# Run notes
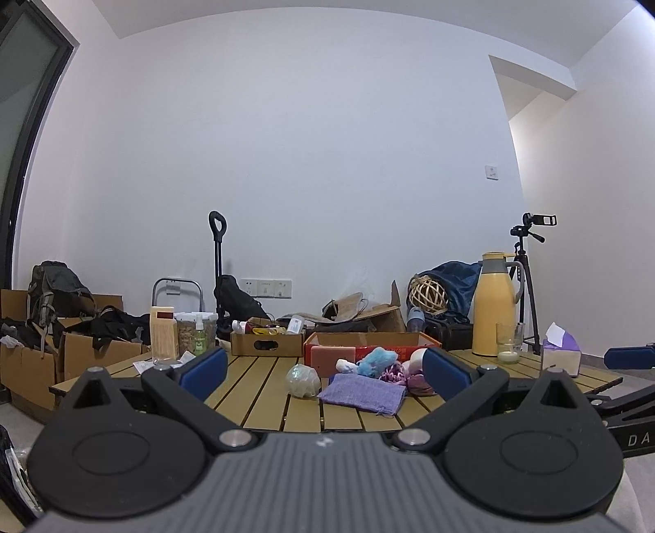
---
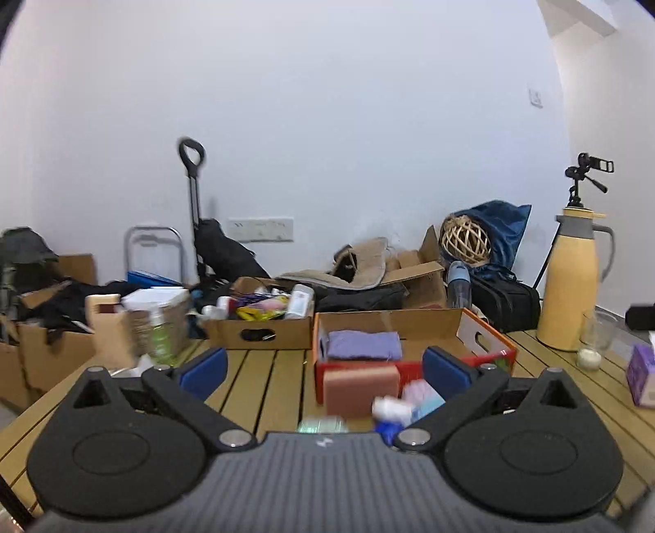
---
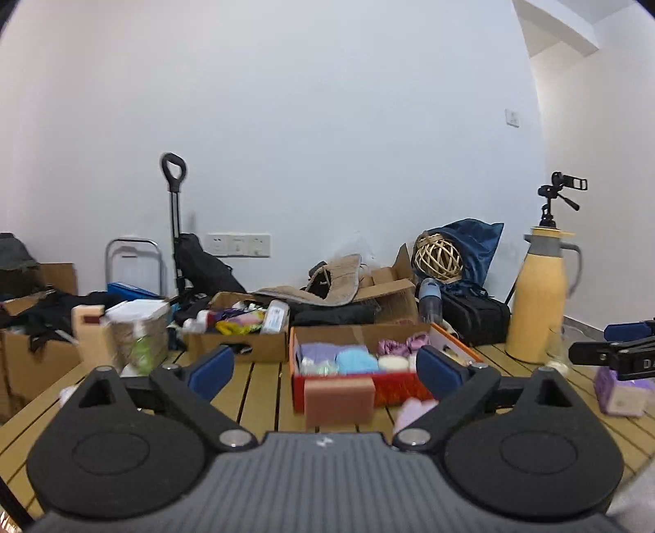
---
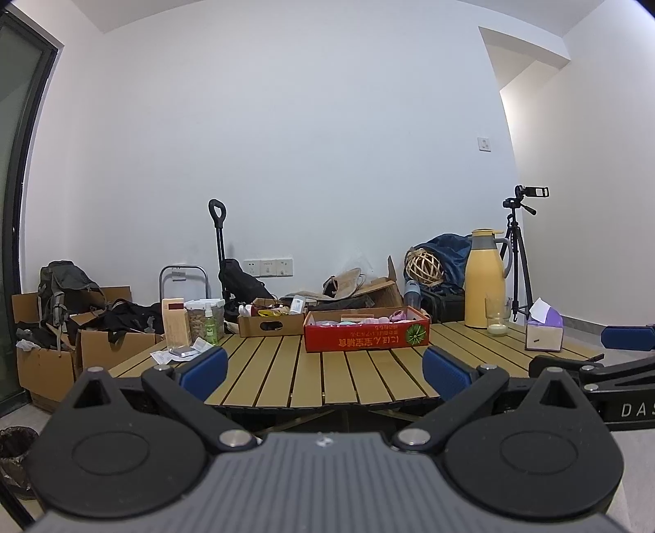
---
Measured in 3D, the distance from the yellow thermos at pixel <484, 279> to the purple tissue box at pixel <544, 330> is 29 centimeters.
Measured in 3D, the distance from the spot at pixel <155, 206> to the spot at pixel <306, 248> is 88 centimeters.
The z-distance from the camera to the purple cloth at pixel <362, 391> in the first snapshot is 48 centimeters.
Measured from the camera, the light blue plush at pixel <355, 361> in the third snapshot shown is 54 centimeters away.
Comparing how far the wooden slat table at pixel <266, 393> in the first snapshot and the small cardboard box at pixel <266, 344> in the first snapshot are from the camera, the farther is the small cardboard box.
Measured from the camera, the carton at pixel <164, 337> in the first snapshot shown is 73 centimeters away.
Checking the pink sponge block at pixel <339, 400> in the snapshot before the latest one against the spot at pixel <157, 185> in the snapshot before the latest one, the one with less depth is the pink sponge block at pixel <339, 400> in the snapshot before the latest one.
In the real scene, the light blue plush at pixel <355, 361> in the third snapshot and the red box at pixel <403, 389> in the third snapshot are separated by 12 centimeters, point to point.
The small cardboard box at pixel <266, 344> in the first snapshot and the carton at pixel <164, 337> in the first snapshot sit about 29 centimeters from each other.
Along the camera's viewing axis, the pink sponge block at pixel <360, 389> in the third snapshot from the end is 37 centimeters out.
